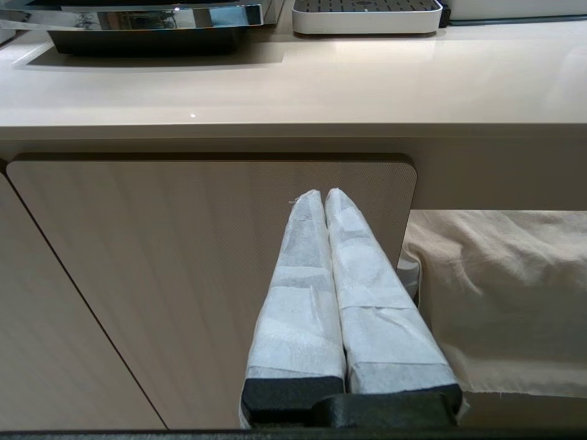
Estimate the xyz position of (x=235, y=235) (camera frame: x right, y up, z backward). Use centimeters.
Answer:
(-6.4, -1.7, -43.6)

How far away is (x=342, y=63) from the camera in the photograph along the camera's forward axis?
44.7cm

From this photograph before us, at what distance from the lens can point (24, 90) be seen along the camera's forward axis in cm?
41.9

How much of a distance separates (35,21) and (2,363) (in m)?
0.578

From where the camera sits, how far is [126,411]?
791 mm

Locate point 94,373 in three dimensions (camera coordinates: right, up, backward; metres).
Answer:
(-0.347, -0.267, -0.685)

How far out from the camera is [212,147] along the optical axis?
0.372 metres

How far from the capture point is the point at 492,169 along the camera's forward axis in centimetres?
37.9

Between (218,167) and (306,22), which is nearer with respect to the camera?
(218,167)

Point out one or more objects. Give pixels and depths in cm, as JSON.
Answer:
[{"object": "pale cloth", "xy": [553, 293], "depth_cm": 65.8}]

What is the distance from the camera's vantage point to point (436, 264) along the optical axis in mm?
647

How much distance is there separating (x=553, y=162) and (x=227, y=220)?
31.9 cm

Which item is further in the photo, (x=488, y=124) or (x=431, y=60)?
(x=431, y=60)

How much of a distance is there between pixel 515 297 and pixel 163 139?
613mm

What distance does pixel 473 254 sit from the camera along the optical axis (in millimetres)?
656

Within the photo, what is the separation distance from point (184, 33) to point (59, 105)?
16.1cm

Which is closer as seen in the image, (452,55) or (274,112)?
(274,112)

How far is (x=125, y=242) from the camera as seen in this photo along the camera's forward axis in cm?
45.2
